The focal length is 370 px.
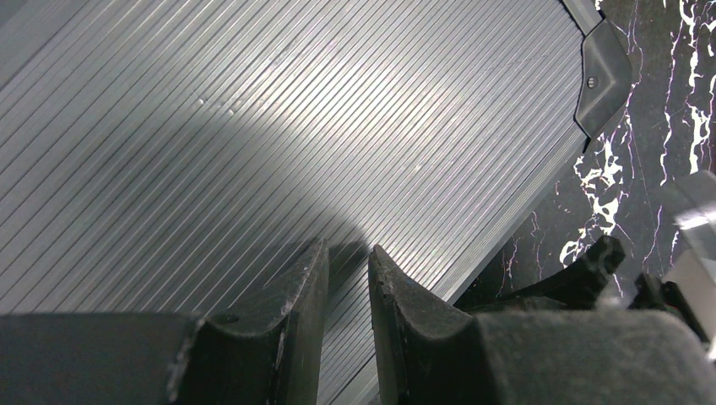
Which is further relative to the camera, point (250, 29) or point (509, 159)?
point (509, 159)

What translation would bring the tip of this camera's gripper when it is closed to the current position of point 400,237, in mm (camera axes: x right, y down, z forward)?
(24, -4, 9)

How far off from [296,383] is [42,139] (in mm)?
115

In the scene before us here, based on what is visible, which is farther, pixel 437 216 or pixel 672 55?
pixel 672 55

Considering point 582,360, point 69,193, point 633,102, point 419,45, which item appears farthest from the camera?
point 633,102

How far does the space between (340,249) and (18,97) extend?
12.0 cm

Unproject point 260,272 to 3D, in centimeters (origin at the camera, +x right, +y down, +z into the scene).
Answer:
(-3.6, 2.6, 14.5)

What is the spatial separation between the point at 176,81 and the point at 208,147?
0.025 meters

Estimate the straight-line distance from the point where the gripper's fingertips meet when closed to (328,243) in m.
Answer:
0.007

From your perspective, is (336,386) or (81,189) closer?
(81,189)

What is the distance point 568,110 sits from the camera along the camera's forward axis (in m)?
0.171

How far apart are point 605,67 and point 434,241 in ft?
0.386

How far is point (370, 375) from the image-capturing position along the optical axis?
164mm

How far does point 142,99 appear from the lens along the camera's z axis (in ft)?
0.408

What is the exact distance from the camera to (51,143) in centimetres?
11.9

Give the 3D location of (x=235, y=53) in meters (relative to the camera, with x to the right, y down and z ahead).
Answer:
(-0.041, -0.055, 0.130)

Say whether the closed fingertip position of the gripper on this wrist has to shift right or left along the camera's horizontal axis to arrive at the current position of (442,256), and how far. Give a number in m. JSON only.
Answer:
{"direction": "right", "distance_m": 0.044}

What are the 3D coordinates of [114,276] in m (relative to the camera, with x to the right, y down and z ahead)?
(-0.086, 0.025, 0.131)

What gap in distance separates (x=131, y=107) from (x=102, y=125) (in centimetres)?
1.1

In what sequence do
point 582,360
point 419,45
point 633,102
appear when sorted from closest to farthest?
1. point 582,360
2. point 419,45
3. point 633,102

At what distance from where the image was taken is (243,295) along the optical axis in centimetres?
14.4

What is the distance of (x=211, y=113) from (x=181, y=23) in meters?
0.031

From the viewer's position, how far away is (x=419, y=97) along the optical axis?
0.151m

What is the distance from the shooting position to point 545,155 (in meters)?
0.171

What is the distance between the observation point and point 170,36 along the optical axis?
0.406 ft

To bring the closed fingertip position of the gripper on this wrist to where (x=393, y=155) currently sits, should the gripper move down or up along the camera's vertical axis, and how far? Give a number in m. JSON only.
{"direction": "up", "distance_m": 0.039}

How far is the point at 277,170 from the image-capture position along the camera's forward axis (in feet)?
0.460
